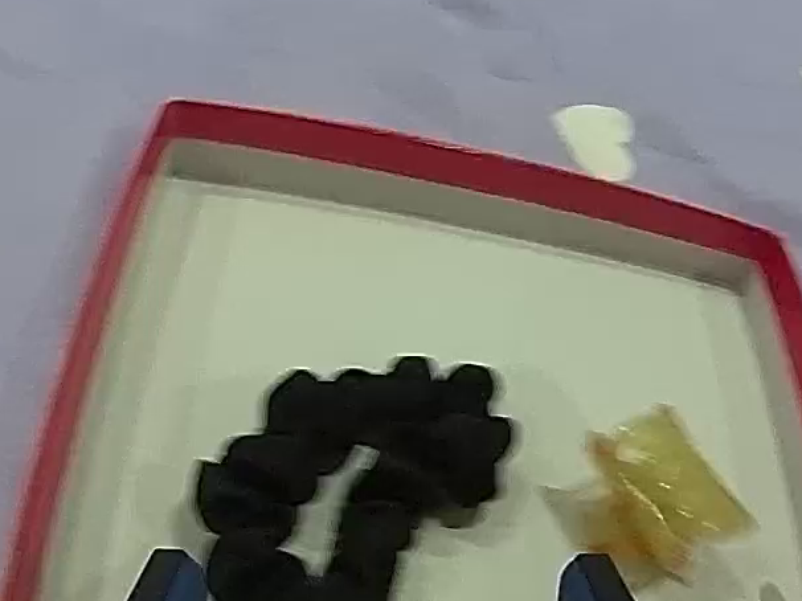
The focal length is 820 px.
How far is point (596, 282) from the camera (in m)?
0.260
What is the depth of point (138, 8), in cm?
27.5
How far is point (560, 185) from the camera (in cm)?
25.1
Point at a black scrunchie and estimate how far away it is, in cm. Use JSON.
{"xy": [355, 502], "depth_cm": 18.5}
